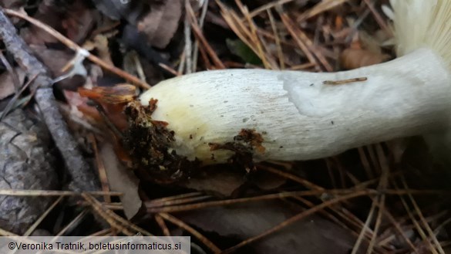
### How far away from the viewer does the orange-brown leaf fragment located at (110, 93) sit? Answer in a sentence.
The camera's distance to the orange-brown leaf fragment located at (110, 93) comes out to 15.8 cm.

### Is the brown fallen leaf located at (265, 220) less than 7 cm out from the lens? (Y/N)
N

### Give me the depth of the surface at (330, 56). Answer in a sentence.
Along the camera's viewing axis, the surface at (330, 56) is 18.8 cm out.

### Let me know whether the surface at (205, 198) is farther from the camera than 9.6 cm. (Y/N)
Y

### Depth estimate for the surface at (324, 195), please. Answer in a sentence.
The camera sees the surface at (324, 195) at a depth of 17.0 cm.

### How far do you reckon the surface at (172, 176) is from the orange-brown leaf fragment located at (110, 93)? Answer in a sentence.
A straight line from the surface at (172, 176) to the orange-brown leaf fragment located at (110, 93) would be 2.5 cm long.

